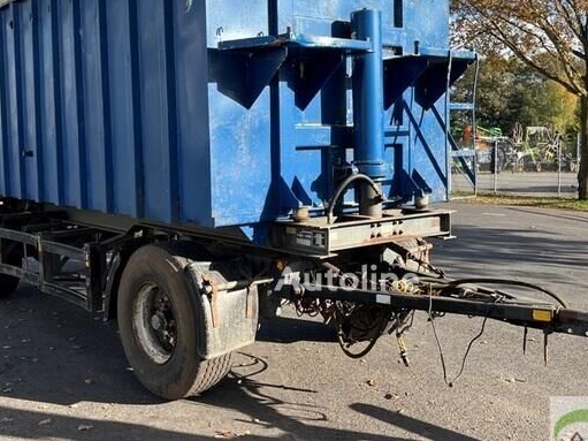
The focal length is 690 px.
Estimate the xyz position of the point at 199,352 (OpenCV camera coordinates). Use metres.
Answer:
(-0.63, 0.88, 4.69)

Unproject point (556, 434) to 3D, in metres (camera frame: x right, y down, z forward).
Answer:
(1.64, 1.34, 4.47)

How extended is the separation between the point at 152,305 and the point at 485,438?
2.52 meters

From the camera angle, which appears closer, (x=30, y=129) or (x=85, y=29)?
(x=85, y=29)

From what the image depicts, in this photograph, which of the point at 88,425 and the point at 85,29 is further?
the point at 85,29

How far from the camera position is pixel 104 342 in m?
6.64

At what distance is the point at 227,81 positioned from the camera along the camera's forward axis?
14.2ft

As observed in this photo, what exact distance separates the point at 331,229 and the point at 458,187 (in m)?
19.5

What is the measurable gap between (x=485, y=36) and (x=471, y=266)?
41.7ft

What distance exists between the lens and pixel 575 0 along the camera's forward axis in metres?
18.8

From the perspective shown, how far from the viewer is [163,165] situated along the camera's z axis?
4.78m

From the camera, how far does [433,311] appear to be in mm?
4359

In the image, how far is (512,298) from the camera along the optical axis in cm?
422

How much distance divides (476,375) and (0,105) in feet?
18.5

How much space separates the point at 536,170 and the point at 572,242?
29.8m

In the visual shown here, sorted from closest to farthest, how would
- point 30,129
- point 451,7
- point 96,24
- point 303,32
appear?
point 303,32
point 96,24
point 30,129
point 451,7

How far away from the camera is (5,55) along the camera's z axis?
23.7 ft

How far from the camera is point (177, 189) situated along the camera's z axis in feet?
15.5

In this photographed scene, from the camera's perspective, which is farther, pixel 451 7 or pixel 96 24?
pixel 451 7

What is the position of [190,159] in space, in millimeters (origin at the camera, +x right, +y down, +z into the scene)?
(-684, -403, 4540)

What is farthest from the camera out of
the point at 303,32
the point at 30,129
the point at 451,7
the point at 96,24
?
the point at 451,7

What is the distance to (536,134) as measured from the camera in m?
51.9

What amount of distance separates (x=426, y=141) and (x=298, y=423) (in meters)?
2.39
